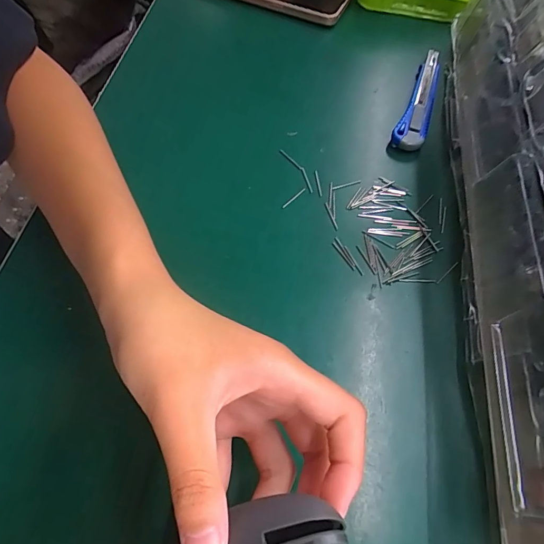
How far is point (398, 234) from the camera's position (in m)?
0.277

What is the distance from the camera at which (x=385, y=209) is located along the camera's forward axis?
0.288 meters

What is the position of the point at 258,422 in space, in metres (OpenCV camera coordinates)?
(-0.006, 0.068, 0.180)

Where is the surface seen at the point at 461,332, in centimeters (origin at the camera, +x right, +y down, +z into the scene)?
(11.3, 3.6, 23.7)

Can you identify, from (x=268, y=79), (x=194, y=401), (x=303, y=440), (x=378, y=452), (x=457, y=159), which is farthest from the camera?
(x=268, y=79)

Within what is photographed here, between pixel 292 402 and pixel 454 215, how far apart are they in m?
0.198

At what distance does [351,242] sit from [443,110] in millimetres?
163

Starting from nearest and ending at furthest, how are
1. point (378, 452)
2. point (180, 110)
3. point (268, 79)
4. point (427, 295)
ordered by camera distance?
1. point (378, 452)
2. point (427, 295)
3. point (268, 79)
4. point (180, 110)

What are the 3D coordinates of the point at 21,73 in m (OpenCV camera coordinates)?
(-0.155, -0.123, 0.246)

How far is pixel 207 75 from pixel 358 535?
1.869 ft

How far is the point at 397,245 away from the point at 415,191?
0.054m

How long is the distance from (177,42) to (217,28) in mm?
97

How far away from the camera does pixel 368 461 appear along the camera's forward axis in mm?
206

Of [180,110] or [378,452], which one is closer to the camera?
[378,452]

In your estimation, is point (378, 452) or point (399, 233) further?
point (399, 233)

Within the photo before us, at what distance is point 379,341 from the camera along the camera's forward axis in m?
0.240

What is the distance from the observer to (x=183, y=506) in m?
0.130

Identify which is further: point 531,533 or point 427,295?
point 427,295

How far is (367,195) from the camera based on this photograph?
11.48 inches

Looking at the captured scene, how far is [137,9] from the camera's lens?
1097 millimetres

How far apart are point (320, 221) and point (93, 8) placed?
41.88 inches

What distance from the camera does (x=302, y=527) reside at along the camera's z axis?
13.1 cm

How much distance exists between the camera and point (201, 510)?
13.0 cm
